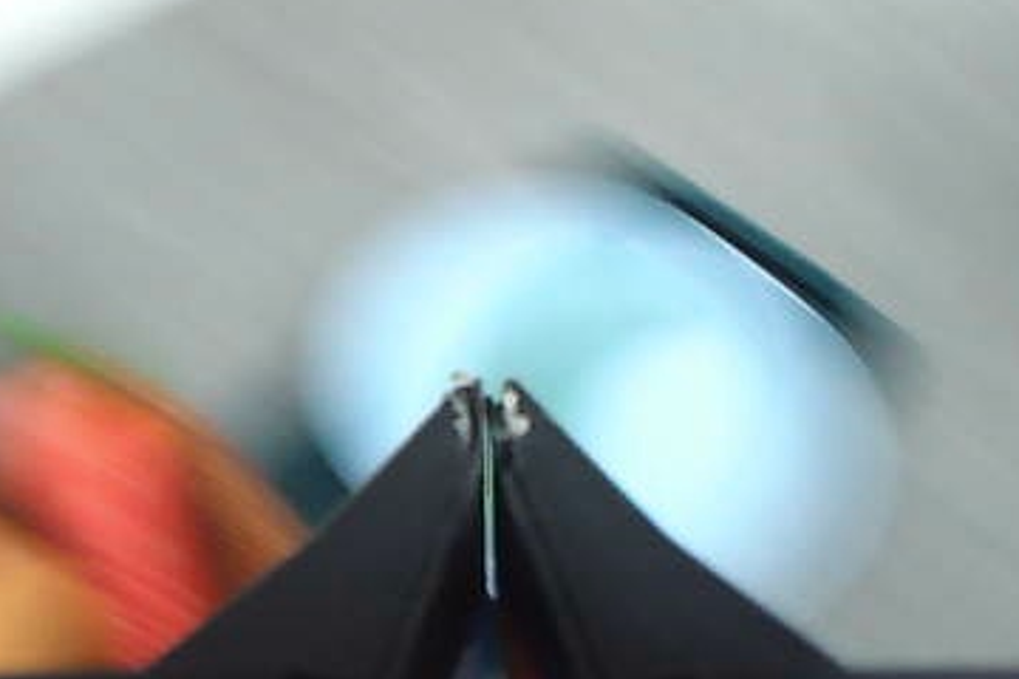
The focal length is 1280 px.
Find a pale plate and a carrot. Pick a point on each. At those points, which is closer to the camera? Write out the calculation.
Pale plate: pixel (694, 394), depth ≈ 55.1 cm
Carrot: pixel (94, 473), depth ≈ 45.4 cm
Depths: 45.4 < 55.1
Closer: carrot
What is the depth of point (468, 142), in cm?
68.2
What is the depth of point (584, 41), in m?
0.740
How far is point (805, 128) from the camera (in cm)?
68.1
